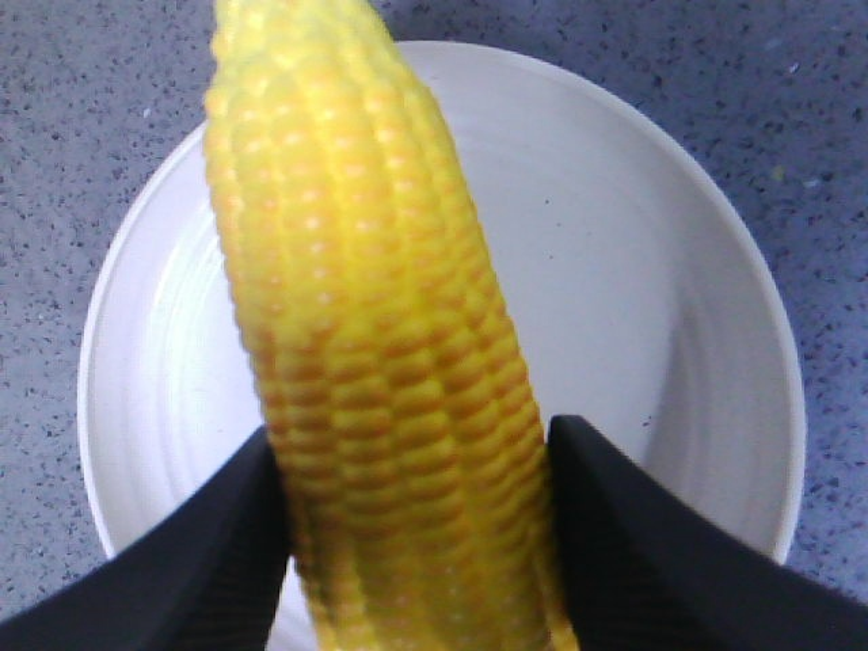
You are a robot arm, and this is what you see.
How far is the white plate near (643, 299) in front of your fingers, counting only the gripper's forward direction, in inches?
1.9 in

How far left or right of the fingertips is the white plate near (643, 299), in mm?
right by 55 mm

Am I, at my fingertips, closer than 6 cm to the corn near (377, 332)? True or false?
true

